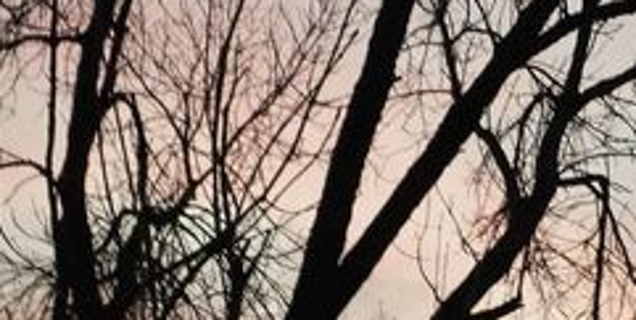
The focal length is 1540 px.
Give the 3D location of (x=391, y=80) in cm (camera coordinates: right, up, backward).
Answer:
(34, 37, -732)

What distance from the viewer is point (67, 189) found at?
7403 millimetres

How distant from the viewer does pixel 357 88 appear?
24.0 ft

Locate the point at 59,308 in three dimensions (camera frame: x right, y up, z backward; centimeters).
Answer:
(-107, -61, -634)

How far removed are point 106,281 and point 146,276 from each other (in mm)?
318

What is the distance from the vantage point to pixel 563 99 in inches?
336

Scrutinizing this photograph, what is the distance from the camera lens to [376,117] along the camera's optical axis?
723cm

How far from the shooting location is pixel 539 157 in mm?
8334

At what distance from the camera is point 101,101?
7.48 m

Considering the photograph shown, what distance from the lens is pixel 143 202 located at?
8.05m

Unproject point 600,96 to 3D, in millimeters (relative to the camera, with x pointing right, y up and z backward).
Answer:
(1545, 345, -8731)

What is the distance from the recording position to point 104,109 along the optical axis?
752cm

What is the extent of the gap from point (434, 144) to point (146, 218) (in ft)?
4.66

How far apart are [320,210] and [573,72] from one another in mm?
2033

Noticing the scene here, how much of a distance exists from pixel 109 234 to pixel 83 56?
110 centimetres

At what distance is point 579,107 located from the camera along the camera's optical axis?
8581 millimetres
